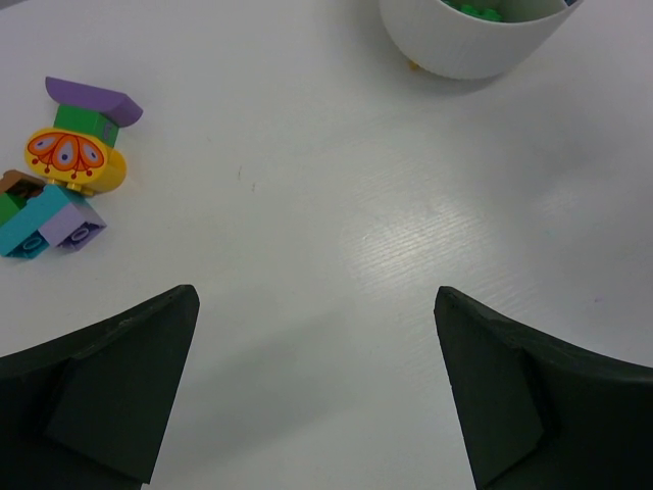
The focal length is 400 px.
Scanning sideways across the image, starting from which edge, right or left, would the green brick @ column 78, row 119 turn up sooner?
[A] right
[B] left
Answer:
[B]
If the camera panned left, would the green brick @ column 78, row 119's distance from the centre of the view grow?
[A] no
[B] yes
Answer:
[A]
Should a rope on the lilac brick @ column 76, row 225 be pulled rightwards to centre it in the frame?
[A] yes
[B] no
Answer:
[A]
